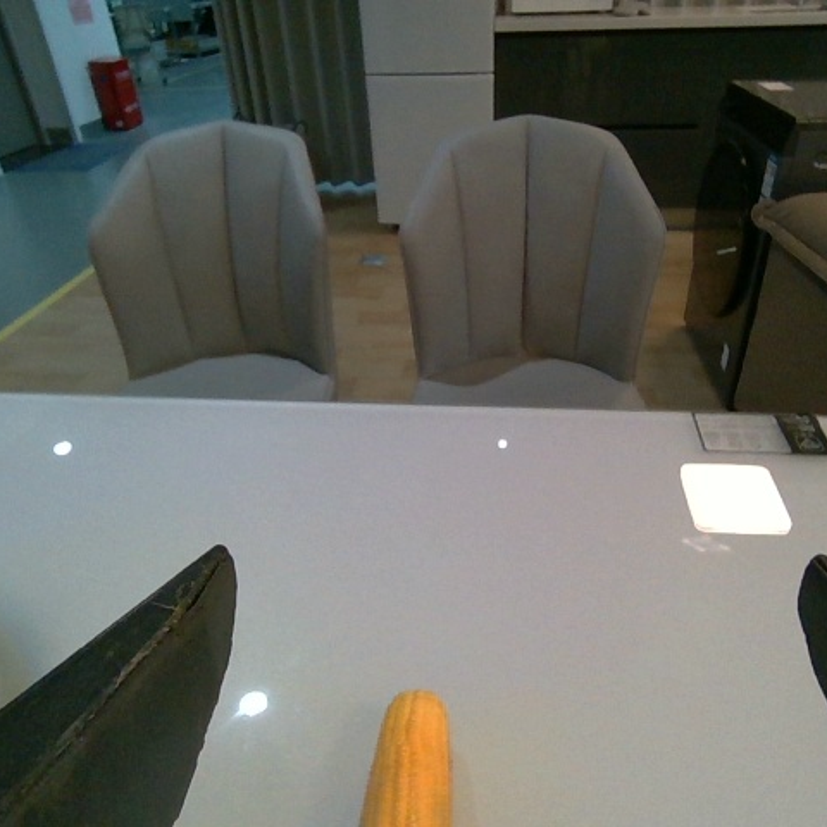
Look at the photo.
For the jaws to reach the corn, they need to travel 3.5 cm left, 27.4 cm down and 13.3 cm forward.
